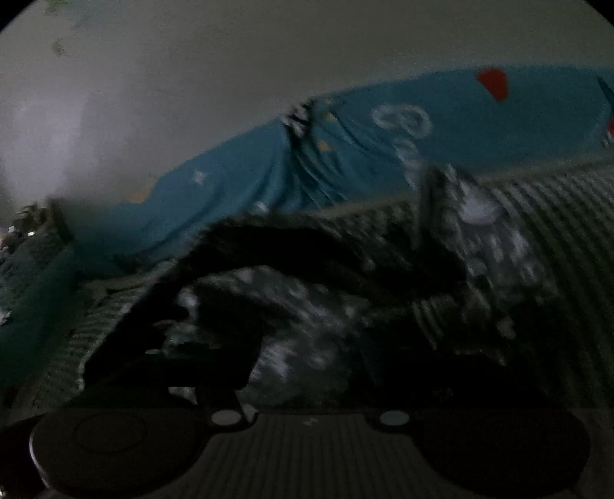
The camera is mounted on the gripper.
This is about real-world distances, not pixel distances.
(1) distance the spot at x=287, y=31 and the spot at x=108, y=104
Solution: 45.2 centimetres
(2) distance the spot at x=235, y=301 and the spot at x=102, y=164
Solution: 66.3 centimetres
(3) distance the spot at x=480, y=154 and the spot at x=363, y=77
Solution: 23.3 centimetres
